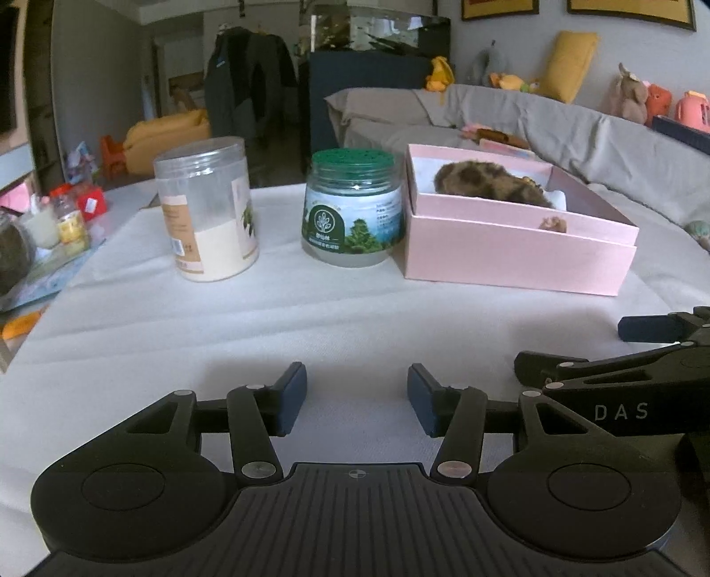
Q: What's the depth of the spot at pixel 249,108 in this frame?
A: That's 139.6 centimetres.
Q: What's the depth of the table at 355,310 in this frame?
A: That's 21.9 centimetres.
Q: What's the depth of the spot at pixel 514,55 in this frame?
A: That's 132.6 centimetres.
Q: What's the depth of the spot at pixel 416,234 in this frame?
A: That's 22.7 centimetres.
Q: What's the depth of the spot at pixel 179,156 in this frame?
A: That's 19.7 centimetres.
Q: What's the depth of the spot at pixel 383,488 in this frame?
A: That's 5.6 centimetres.
